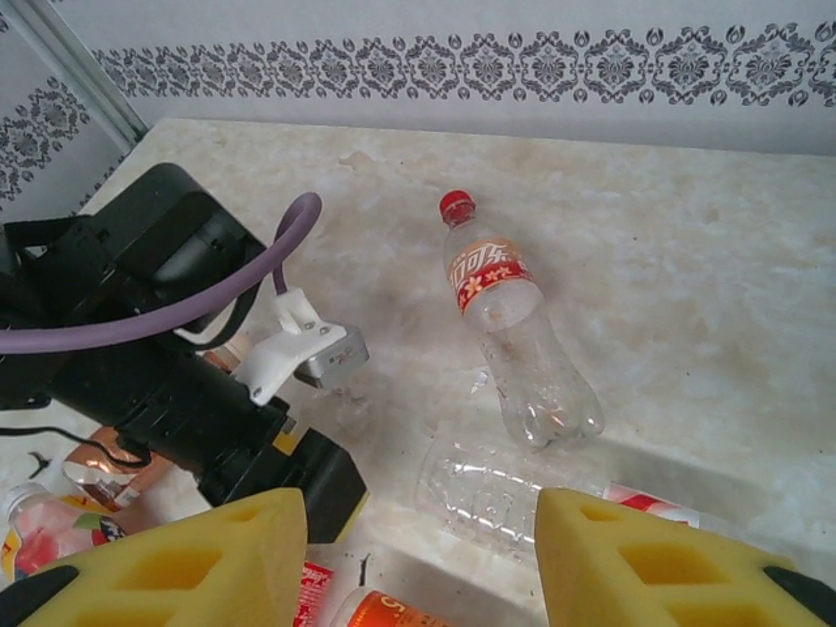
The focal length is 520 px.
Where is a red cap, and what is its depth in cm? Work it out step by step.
Position in the image: (457, 203)
Edge pixels: (442, 213), (469, 195)
Size in pixels = √((469 − 442)² + (213 − 195)²) = 32 px
Real size ≈ 2.9 cm
Distance = focal length × real size ÷ size in pixels = 520 × 2.9 ÷ 32 = 47.1 cm
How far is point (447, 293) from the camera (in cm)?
45.8
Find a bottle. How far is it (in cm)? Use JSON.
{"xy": [546, 401], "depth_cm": 33.4}
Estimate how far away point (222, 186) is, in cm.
62.6
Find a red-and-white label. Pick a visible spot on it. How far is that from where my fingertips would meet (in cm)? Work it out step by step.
Where the fingertips would meet: pixel (421, 513), depth ≈ 9.3 cm
Red-and-white label: pixel (489, 261), depth ≈ 38.6 cm
Ahead = object depth − fingertip depth = 38.6 − 9.3 = 29.3 cm
Right of the fingertips ≈ 5.2 cm
Down from the fingertips ≈ -7.8 cm
Straight-line distance = √(ahead² + right² + down²) = √(29.3² + 5.2² + (-7.8)²) = 30.8 cm
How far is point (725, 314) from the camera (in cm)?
38.5
